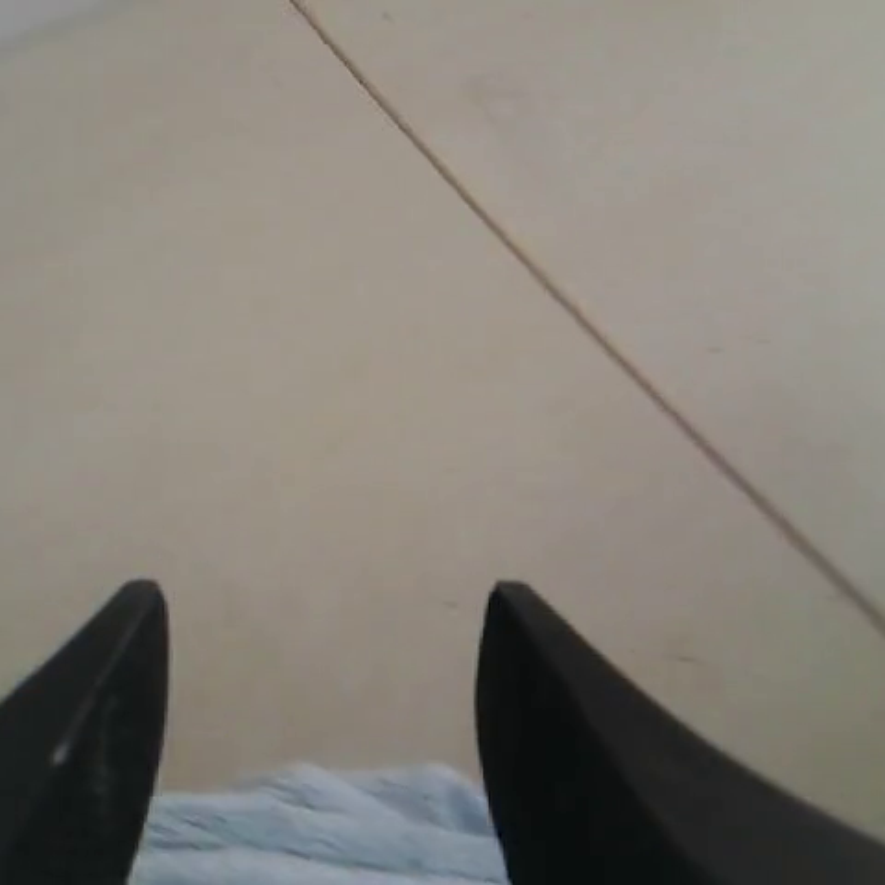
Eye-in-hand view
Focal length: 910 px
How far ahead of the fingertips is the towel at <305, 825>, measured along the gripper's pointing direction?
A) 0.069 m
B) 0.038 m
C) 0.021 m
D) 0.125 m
D)
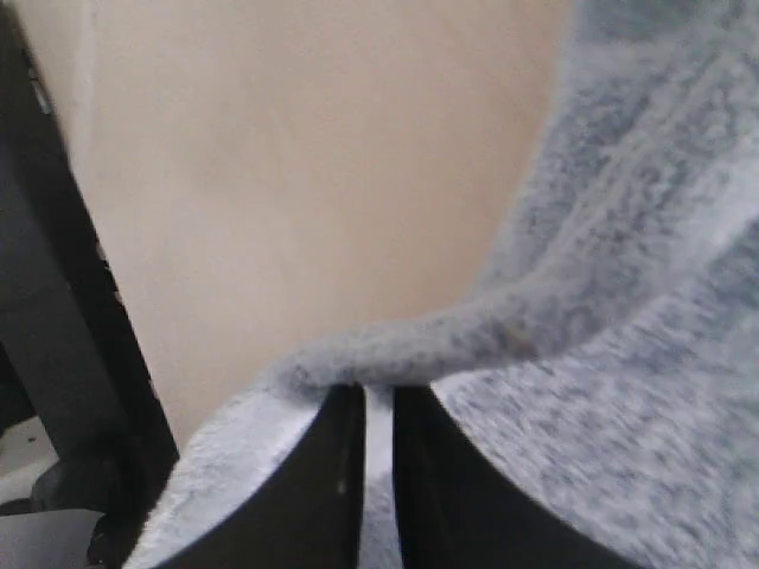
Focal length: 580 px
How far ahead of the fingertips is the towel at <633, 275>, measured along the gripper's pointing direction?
0.010 m
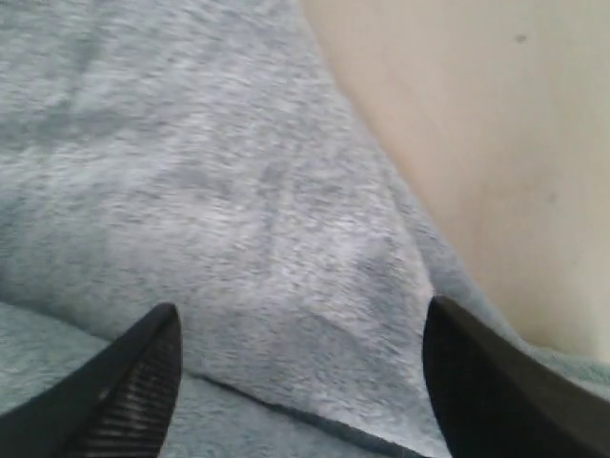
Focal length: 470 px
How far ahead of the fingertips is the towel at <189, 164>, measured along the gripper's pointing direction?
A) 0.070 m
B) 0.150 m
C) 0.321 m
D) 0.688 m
A)
